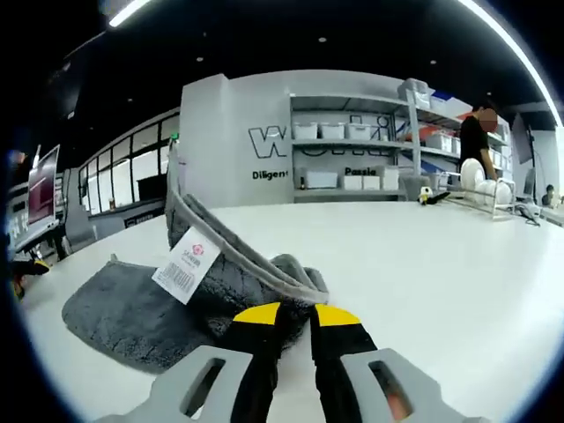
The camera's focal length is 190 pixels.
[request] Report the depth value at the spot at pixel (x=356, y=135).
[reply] It's about 194 cm away.
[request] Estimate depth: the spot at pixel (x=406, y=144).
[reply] The camera is 175 cm from the spot at pixel (x=406, y=144).
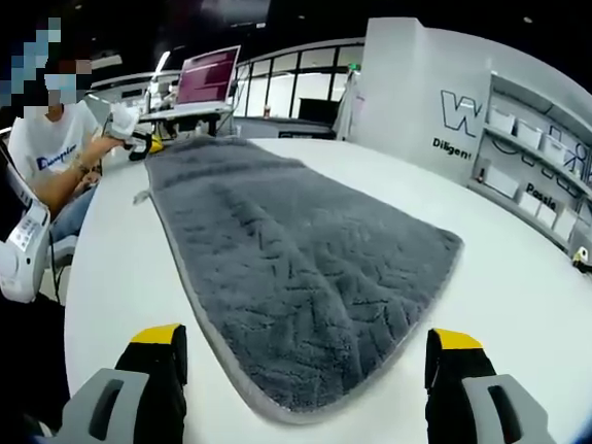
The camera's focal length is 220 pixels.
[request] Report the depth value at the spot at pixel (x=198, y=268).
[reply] It's about 17 cm away.
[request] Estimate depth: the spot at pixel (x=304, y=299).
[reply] The camera is 15 cm from the spot at pixel (x=304, y=299).
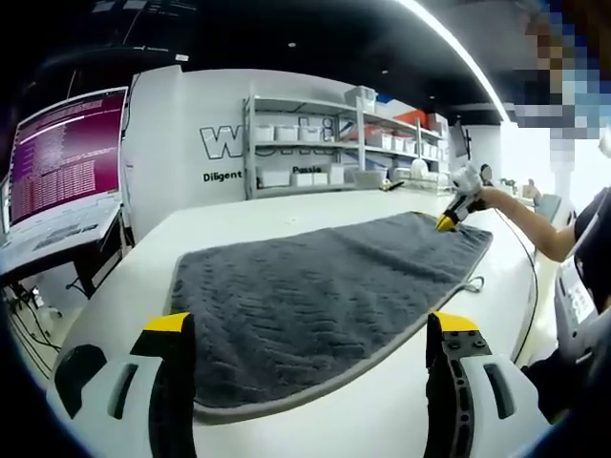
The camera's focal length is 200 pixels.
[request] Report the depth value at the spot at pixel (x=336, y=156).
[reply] It's about 314 cm away.
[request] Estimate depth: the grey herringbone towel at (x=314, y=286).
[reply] The camera is 24 cm from the grey herringbone towel at (x=314, y=286).
